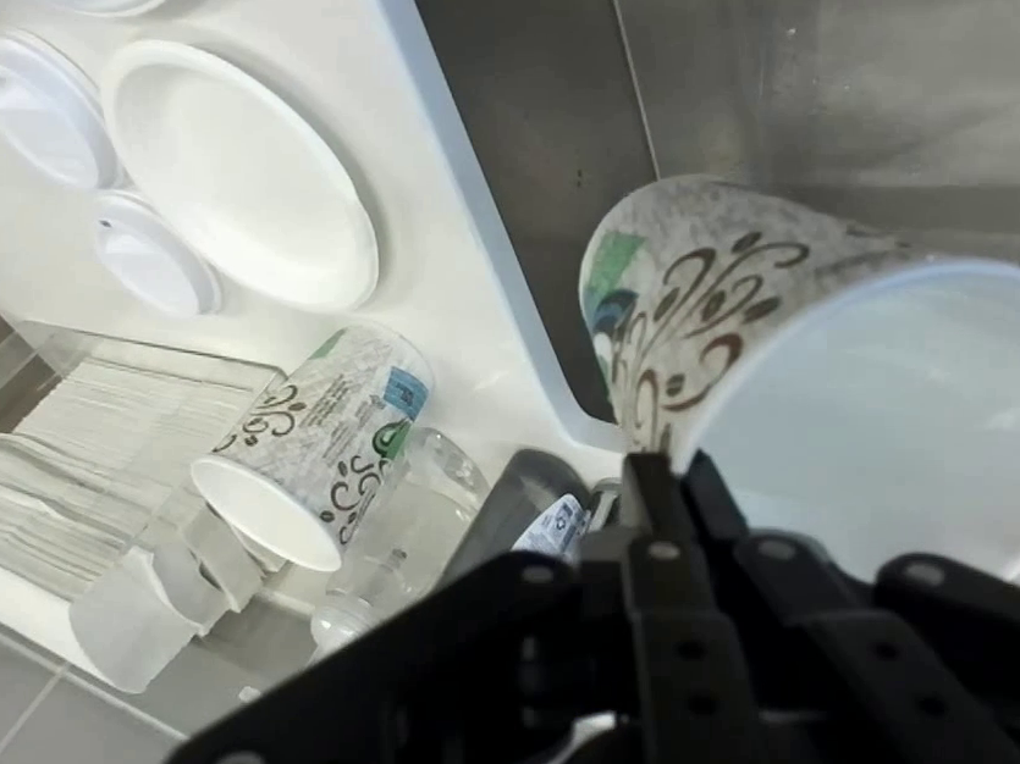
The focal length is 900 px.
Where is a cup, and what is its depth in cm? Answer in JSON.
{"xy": [291, 476], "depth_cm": 41.3}
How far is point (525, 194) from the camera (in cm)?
44.0
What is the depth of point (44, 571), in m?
0.517
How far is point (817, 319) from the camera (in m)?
0.149
